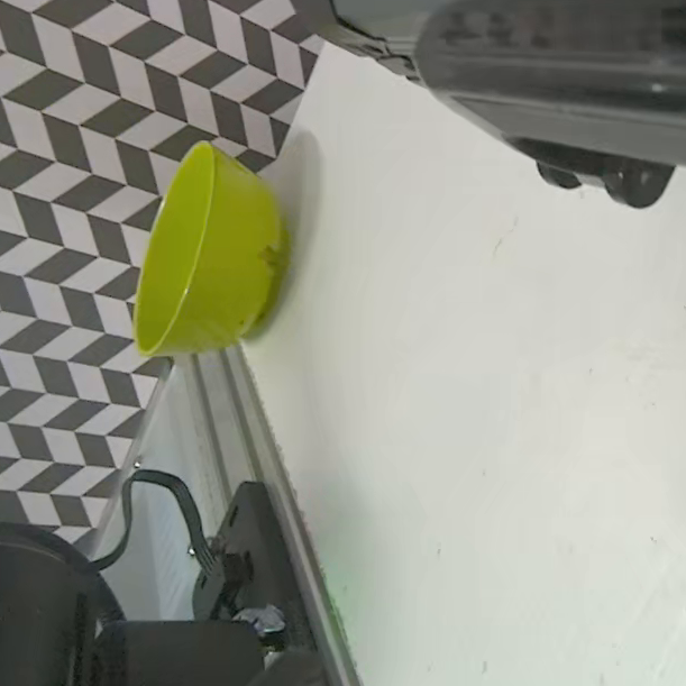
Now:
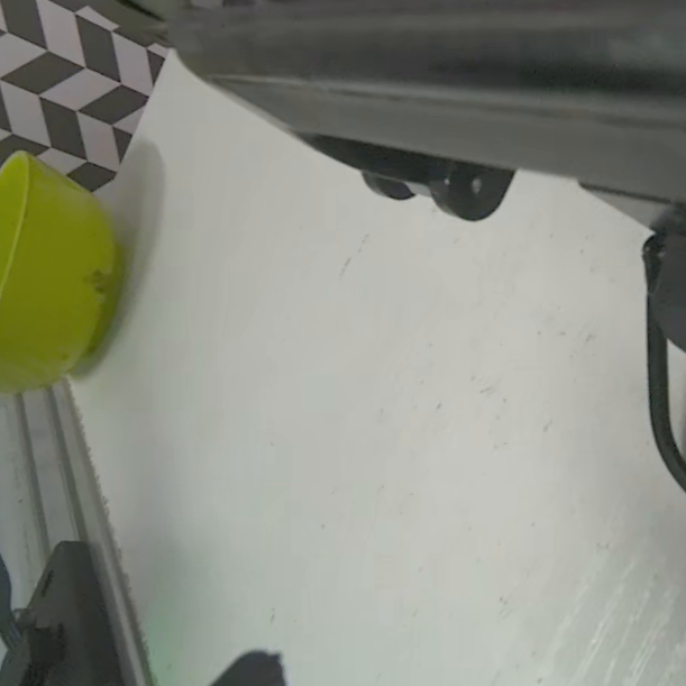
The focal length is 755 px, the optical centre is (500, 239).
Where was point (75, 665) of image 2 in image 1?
[262, 585]
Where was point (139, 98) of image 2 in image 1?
[294, 90]
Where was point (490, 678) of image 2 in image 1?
[642, 605]
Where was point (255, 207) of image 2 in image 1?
[410, 190]
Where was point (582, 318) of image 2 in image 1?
out of view
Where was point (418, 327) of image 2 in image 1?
[569, 300]
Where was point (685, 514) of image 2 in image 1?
out of view
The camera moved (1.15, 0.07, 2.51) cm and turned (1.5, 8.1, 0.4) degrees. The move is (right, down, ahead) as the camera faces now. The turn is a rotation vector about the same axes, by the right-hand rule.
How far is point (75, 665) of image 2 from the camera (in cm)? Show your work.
Same point in image 1: (262, 585)
Lens distortion: small, but non-square pixels can throw off triangulation
Depth ≈ 26.6 cm
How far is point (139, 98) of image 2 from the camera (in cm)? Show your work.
Same point in image 1: (294, 90)
Lens distortion: small, but non-square pixels can throw off triangulation
Depth ≈ 48.2 cm
